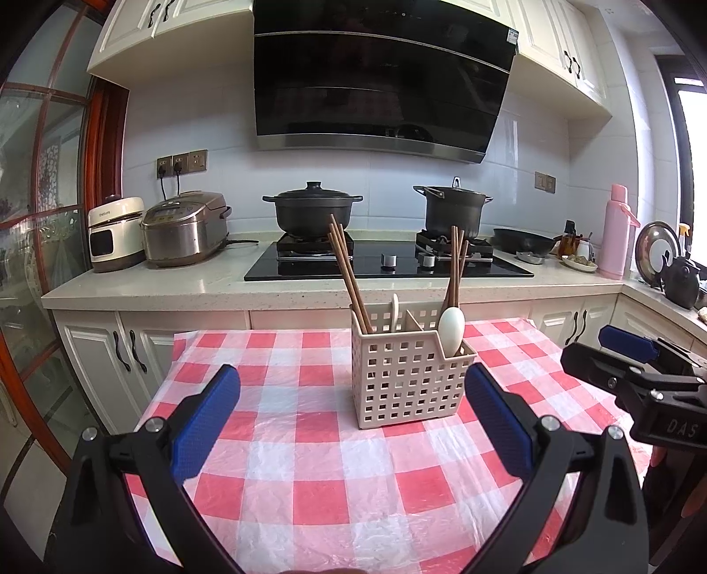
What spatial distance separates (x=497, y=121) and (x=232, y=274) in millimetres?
1323

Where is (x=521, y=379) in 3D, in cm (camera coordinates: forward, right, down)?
(40.5, 30.3, 15.9)

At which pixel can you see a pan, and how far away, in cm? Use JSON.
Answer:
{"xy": [524, 241], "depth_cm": 96.6}

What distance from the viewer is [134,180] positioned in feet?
2.88

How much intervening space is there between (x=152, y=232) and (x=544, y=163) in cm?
176.7

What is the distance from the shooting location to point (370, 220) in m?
1.11

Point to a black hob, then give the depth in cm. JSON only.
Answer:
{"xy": [389, 265], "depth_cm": 66.1}

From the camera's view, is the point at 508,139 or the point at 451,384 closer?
the point at 451,384

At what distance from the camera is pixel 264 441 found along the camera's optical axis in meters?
0.29

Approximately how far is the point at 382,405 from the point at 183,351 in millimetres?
432

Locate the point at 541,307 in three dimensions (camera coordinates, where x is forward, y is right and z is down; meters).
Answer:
(0.668, 0.559, 0.051)

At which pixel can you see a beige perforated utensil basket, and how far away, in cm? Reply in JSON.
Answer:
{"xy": [411, 389], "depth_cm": 30.7}

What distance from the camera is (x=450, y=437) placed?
0.30 m

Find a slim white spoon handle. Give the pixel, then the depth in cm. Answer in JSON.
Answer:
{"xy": [394, 309], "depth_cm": 33.8}

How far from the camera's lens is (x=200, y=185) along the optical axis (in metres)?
0.95

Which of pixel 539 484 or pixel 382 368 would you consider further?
pixel 382 368

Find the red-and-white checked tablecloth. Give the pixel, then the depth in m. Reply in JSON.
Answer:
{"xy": [309, 477], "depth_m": 0.250}

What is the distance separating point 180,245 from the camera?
67.5 centimetres

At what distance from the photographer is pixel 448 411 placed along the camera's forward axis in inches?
13.18

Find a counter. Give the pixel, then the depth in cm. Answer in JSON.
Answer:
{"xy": [177, 287], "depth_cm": 54.4}

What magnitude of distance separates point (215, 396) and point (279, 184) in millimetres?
1055

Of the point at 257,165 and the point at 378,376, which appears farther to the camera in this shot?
the point at 257,165

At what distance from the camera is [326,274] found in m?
0.62
